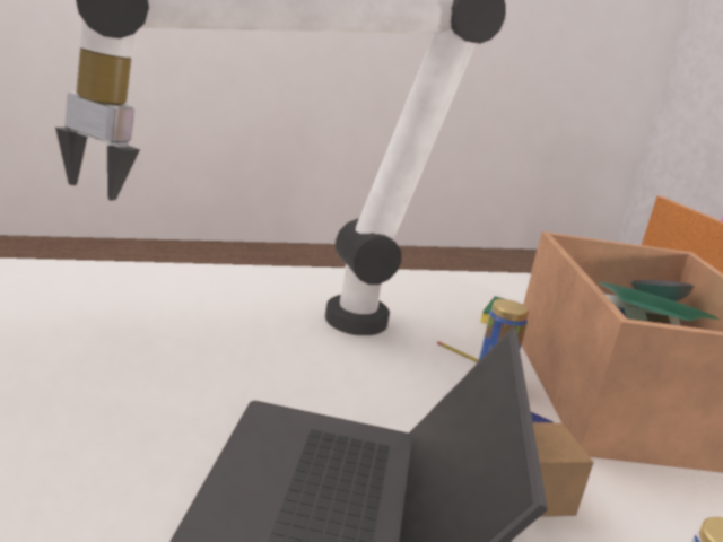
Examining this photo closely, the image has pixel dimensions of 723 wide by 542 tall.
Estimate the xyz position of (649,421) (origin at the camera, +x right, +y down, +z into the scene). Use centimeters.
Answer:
(41.4, 21.7, 97.1)

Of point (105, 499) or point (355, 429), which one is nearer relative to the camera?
point (105, 499)

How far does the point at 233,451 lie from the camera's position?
0.860 m

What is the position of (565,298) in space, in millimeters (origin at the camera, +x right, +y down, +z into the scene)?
(340, 46, 1123)

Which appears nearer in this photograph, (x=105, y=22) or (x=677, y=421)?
(x=105, y=22)

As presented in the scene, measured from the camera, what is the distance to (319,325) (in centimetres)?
126.2

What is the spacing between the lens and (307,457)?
86.9cm

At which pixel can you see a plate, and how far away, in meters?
(658, 303), 1.089 meters

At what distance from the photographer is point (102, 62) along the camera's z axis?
3.087 ft

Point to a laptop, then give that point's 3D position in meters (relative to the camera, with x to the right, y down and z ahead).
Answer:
(381, 471), at (0.025, 0.258, 0.866)

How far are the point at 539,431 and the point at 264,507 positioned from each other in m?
0.363

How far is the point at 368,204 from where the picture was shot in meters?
1.208

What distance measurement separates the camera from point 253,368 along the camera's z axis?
1081 millimetres

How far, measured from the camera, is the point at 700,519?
2.933 ft

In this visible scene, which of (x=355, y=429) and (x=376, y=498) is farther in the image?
(x=355, y=429)

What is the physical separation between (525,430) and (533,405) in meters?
0.464

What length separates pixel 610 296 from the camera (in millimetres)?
1246

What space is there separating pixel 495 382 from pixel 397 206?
46.7cm

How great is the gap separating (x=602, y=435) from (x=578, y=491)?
0.157 metres
